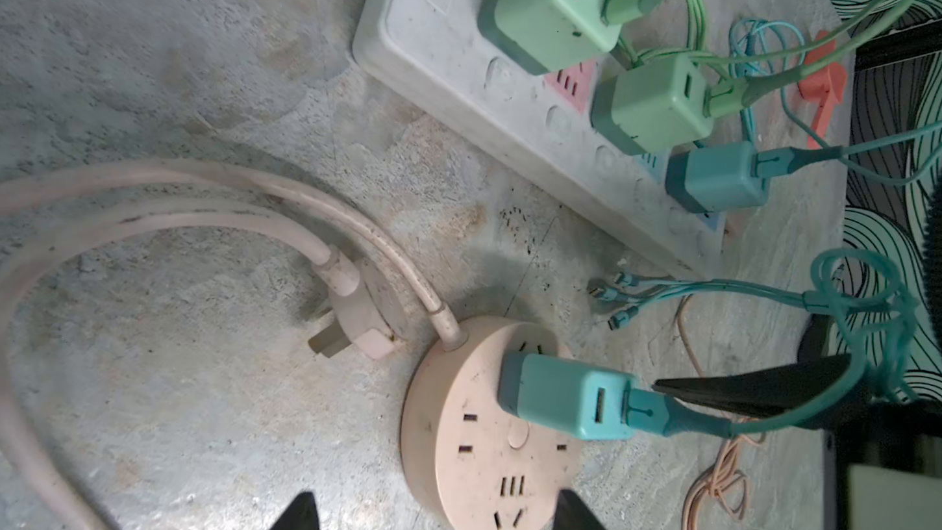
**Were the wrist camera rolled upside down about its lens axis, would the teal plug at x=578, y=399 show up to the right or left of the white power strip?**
Left.

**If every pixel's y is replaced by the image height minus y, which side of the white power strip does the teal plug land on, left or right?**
Right.

